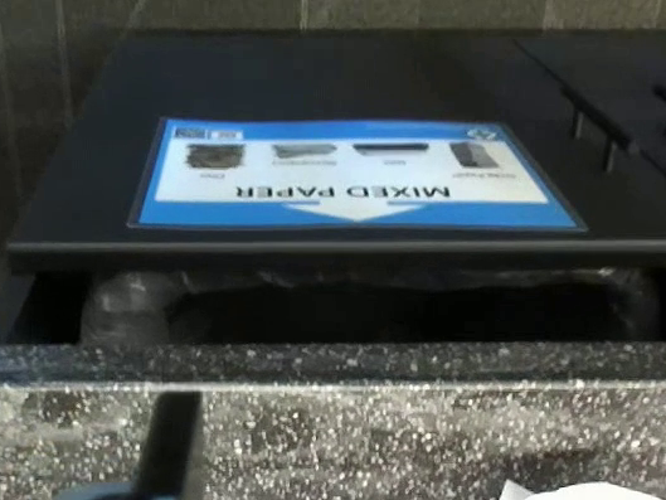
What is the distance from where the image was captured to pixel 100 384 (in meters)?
0.391

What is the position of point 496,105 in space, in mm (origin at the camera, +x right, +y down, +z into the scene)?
(147, -130, 855)

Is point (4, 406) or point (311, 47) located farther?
point (311, 47)

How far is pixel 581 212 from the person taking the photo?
0.622 m

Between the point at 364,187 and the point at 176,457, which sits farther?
the point at 364,187

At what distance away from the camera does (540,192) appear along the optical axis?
653 millimetres

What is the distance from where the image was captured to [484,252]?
574 mm

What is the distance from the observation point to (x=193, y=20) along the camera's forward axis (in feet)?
3.892

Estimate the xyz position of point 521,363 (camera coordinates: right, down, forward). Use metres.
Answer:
(0.084, 0.051, 0.418)

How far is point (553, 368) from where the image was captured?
1.367 ft

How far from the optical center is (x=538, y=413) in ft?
1.348

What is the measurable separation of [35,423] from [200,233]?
0.207 metres

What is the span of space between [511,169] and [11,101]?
782 mm

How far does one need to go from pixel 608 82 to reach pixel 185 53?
0.452 meters

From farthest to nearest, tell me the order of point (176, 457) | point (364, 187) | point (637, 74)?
point (637, 74)
point (364, 187)
point (176, 457)

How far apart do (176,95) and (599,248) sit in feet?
1.478

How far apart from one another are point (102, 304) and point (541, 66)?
59.6cm

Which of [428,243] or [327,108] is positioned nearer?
[428,243]

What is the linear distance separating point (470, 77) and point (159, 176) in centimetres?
41.0

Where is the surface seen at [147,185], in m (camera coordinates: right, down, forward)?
(-0.132, -0.045, 0.650)

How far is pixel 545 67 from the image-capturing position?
98.9 centimetres

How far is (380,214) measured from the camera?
23.98 inches

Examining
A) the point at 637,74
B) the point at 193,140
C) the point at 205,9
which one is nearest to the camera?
the point at 193,140
